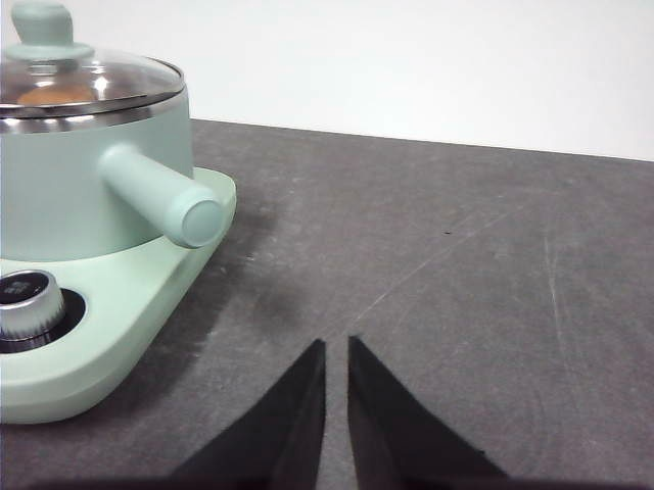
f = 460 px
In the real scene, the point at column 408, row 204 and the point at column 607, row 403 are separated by 28.2 cm, point to point.
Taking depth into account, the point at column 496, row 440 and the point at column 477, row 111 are 53.0 cm apart.
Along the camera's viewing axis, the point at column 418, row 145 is 69.3 cm out.
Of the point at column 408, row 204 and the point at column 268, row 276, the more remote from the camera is the point at column 408, row 204.
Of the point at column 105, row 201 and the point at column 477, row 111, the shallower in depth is the point at column 105, row 201.
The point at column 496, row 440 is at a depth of 25.5 cm.
